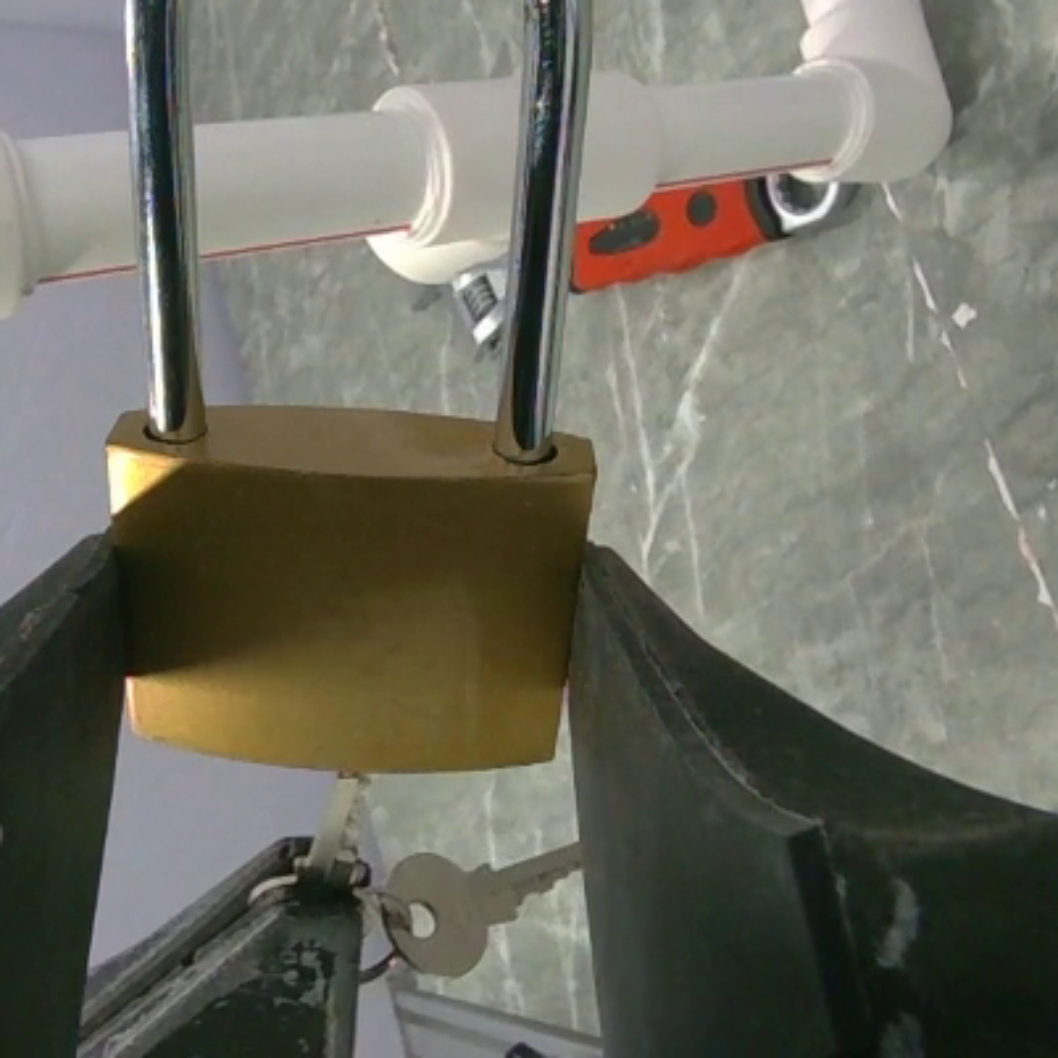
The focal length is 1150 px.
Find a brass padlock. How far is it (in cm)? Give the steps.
Location: (351, 543)
Edge pixels: (143, 282), (564, 282)
Size in pixels = 564 - 143 = 421 px
True size ≈ 4.5 cm
Distance from the camera = focal length * true size / size in pixels = 1150 * 4.5 / 421 = 12.3 cm
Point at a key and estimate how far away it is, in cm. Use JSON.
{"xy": [475, 898], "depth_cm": 18.6}
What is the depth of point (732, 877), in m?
0.071
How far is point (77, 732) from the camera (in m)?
0.113
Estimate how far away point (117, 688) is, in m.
0.130
